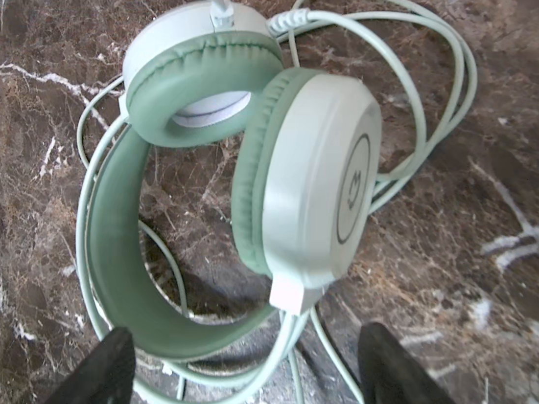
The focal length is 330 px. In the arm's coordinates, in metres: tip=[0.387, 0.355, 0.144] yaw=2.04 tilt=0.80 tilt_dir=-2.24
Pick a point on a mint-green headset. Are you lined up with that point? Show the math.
Mint-green headset: pixel (316, 179)
Going straight down, the gripper lands at: (297, 304)
Offset right in the image ≈ 0.018 m
Offset up in the image ≈ 0.048 m
Image right, in the arm's axes = (cos(yaw), sin(yaw)) = (cos(2.04), sin(2.04)) = (-0.452, 0.892)
Image up, in the arm's axes = (-sin(yaw), cos(yaw)) = (-0.892, -0.452)
Move = offset right × image right + offset up × image up = 0.018 × (-0.452, 0.892) + 0.048 × (-0.892, -0.452) = (-0.051, -0.006) m
New position = tip + move = (0.387, 0.355) + (-0.051, -0.006) = (0.336, 0.349) m
Distance to move = √((-0.051)² + (-0.006)²) = 0.051 m
Lined up (within 0.02 m)? 0.051 ≥ 0.02, so no
